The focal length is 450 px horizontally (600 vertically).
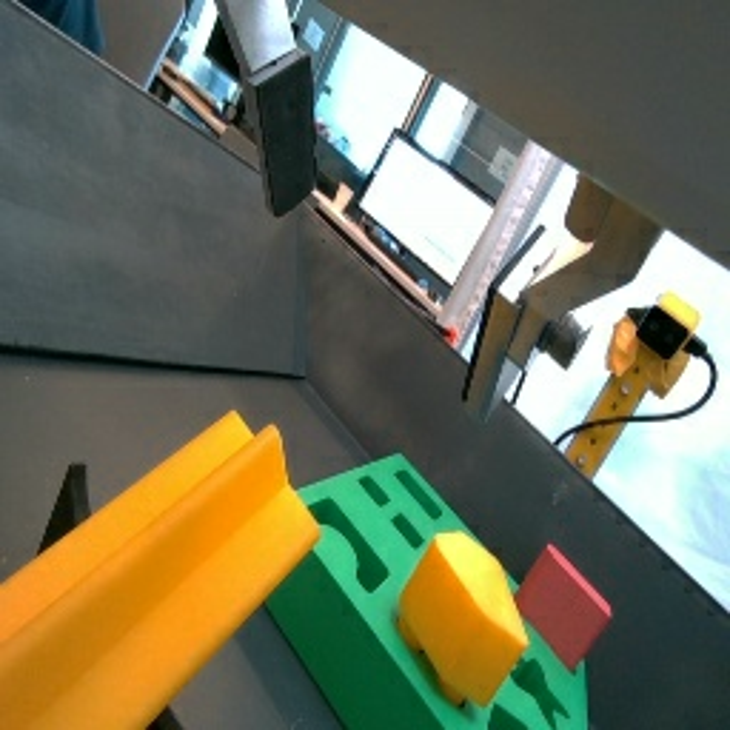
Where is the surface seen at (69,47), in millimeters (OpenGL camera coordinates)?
(-243, 202, -373)

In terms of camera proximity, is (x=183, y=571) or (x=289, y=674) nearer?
(x=183, y=571)

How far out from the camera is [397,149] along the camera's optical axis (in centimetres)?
246.1

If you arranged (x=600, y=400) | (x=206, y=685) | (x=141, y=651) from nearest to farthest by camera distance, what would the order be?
(x=141, y=651)
(x=206, y=685)
(x=600, y=400)

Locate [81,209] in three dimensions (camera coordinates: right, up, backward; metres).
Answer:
(-0.226, 0.096, -0.362)

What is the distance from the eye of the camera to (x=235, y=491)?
0.14 m

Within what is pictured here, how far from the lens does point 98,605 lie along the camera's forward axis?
0.12 meters

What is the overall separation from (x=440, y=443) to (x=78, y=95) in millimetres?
454

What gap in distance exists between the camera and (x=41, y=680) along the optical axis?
11.1 cm

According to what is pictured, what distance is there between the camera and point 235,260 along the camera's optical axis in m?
0.52

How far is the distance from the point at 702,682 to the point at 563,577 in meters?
0.18

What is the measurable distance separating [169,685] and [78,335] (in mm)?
290

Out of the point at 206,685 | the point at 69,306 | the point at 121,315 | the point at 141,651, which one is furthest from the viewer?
the point at 121,315

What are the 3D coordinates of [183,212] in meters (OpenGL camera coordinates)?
(-0.180, 0.119, -0.462)

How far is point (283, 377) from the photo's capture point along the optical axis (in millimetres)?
581

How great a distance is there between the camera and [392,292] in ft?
1.99

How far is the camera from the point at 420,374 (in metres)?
0.57

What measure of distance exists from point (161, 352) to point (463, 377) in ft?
1.14

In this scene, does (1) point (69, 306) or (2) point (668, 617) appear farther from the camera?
(2) point (668, 617)

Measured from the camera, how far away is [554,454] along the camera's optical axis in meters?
0.51

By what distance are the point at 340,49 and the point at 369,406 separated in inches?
184.95

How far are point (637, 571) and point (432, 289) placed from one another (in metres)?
2.08
